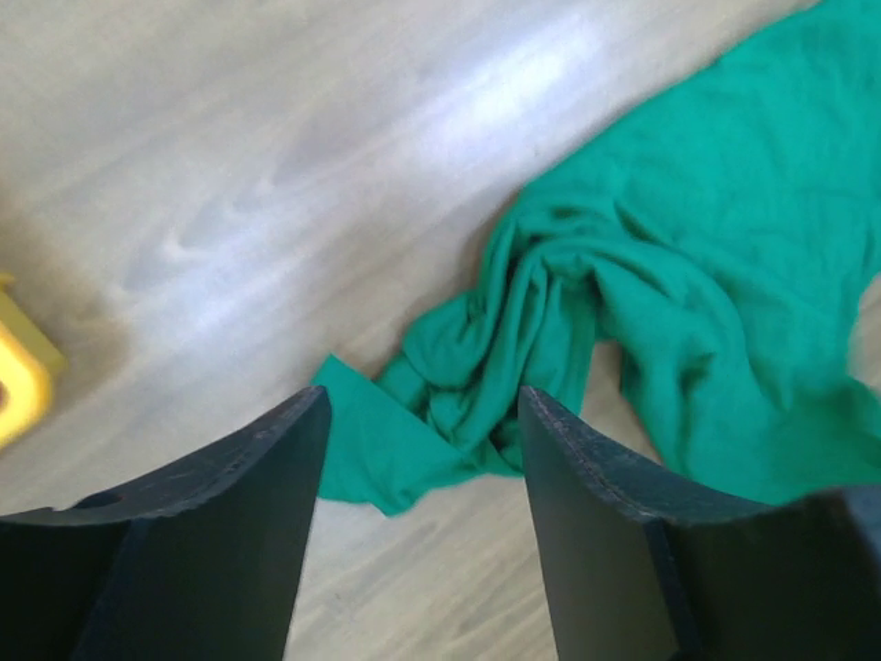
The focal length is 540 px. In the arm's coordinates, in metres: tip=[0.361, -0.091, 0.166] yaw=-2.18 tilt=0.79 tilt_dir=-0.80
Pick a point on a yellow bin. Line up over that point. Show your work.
Yellow bin: at (32, 364)
Where the gripper would land: (382, 334)
Error right in the image ≈ -0.148 m
Error up in the image ≈ -0.002 m
Image right, in the arm's axes = (cos(yaw), sin(yaw)) = (cos(-2.18), sin(-2.18)) = (-0.572, -0.820)
Image up, in the arm's axes = (-sin(yaw), cos(yaw)) = (0.820, -0.572)
Move = error right × image right + error up × image up = -0.148 × (-0.572, -0.820) + (-0.002) × (0.820, -0.572) = (0.083, 0.123) m
New position = tip + move = (0.361, -0.091) + (0.083, 0.123) = (0.444, 0.032) m
Length of the move = √(0.083² + 0.123²) = 0.148 m
Lined up already (within 0.02 m)? 0.148 ≥ 0.02, so no
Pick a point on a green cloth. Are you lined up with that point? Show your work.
Green cloth: at (705, 237)
Where the gripper would land: (382, 334)
Error right in the image ≈ 0.192 m
Error up in the image ≈ 0.055 m
Image right, in the arm's axes = (cos(yaw), sin(yaw)) = (cos(-2.18), sin(-2.18)) = (-0.572, -0.820)
Image up, in the arm's axes = (-sin(yaw), cos(yaw)) = (0.820, -0.572)
Move = error right × image right + error up × image up = 0.192 × (-0.572, -0.820) + 0.055 × (0.820, -0.572) = (-0.065, -0.189) m
New position = tip + move = (0.361, -0.091) + (-0.065, -0.189) = (0.296, -0.280) m
Length of the move = √((-0.065)² + (-0.189)²) = 0.200 m
Lined up (within 0.02 m)? 0.200 ≥ 0.02, so no
